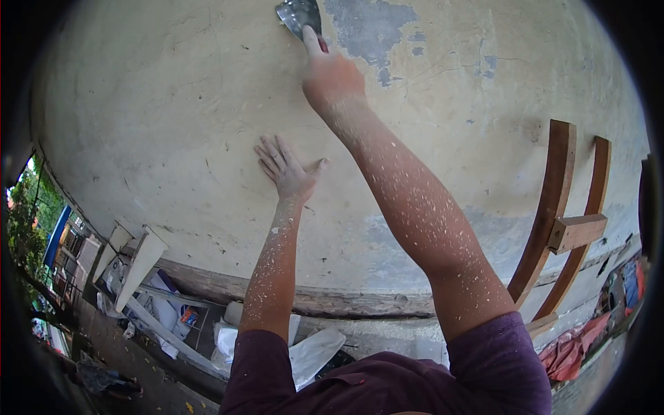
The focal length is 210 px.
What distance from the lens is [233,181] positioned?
0.516 m

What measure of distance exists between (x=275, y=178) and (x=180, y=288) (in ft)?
9.306

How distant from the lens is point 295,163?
0.421 metres

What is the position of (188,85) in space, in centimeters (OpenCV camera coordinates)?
(-29.3, -25.1, 30.7)

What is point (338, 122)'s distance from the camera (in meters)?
0.218

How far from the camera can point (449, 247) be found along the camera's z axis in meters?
0.191

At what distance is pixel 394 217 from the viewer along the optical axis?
216mm

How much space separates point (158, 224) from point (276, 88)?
0.981 meters

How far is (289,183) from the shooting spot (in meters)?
0.423

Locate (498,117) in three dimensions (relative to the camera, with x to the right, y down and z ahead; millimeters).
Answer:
(320, -175, 288)

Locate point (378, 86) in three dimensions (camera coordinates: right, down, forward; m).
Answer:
(0.076, -0.201, 0.304)

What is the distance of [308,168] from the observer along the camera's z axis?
0.458 m

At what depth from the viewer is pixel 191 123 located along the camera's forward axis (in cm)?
37.8

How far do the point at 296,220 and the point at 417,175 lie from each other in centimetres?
25.4

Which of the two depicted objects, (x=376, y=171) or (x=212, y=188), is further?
(x=212, y=188)

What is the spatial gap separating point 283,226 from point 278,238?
25mm

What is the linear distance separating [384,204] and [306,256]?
2.068ft

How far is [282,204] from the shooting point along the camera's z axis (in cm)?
41.0

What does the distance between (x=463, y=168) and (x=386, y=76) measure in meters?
0.261
